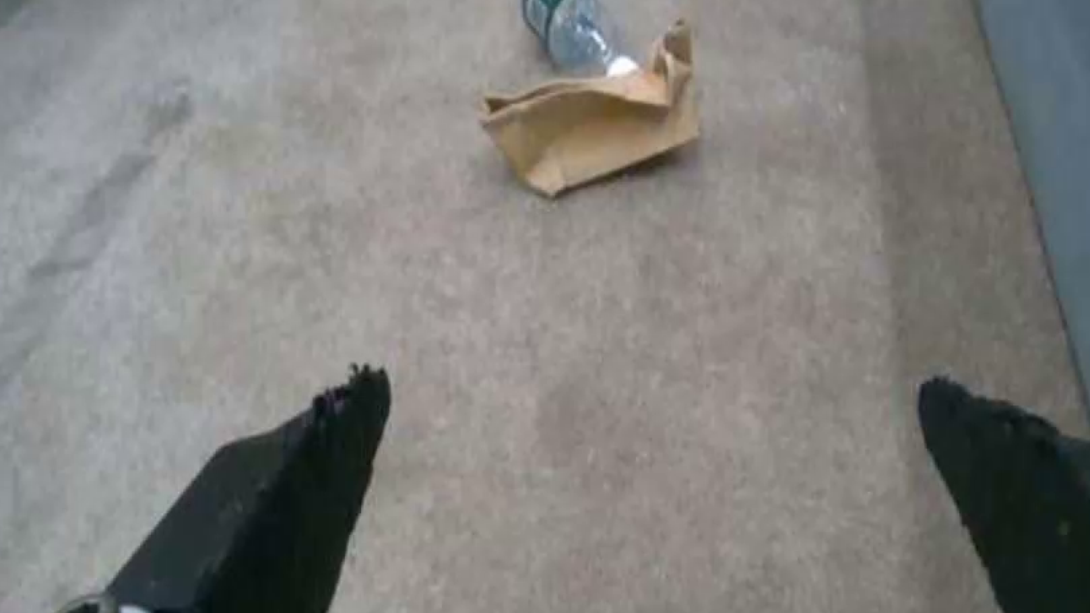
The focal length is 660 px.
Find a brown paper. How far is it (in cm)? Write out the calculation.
Position in the image: (565, 134)
Edge pixels: (504, 152), (689, 80)
Size in the image = √((689 − 504)² + (152 − 80)²) = 199 px
Actual size ≈ 15.5 cm
Distance from the camera = focal length × actual size / size in the image = 660 × 15.5 / 199 = 51.4 cm
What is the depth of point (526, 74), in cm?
64.3
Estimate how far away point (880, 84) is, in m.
0.610
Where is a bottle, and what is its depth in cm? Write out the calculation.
Position in the image: (565, 15)
Edge pixels: (543, 45), (601, 7)
Size in the image = √((601 − 543)² + (45 − 7)²) = 69 px
Actual size ≈ 6.0 cm
Distance from the camera = focal length × actual size / size in the image = 660 × 6.0 / 69 = 57.4 cm
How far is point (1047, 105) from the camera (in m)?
0.497
